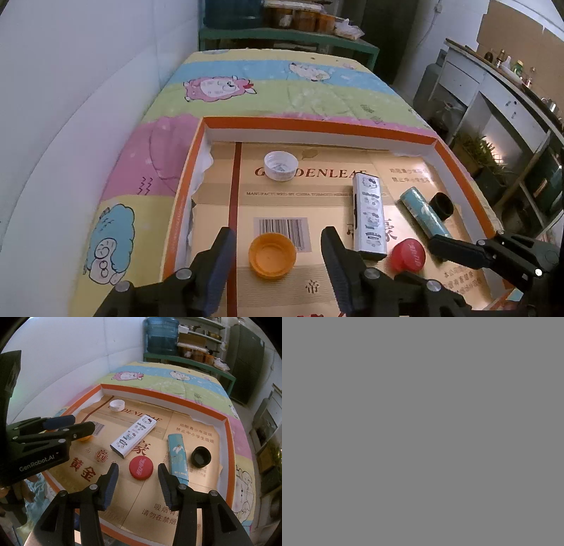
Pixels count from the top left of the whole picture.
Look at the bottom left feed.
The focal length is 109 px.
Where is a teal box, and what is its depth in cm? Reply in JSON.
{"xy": [177, 456], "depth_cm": 13.3}
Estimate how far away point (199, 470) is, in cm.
13.2
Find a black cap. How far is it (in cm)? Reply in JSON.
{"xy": [201, 457], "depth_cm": 13.6}
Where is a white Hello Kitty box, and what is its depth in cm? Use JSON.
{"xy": [133, 435], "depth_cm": 15.3}
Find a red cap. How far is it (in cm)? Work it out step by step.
Position in the image: (141, 469)
Opposite edges: (128, 466), (153, 469)
Size in pixels = √((153 − 128)² + (469 − 466)²) = 25 px
Real size ≈ 2.9 cm
Depth = focal length × real size / size in pixels = 109 × 2.9 / 25 = 12.6 cm
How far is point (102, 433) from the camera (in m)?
0.171
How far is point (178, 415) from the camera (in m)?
0.205
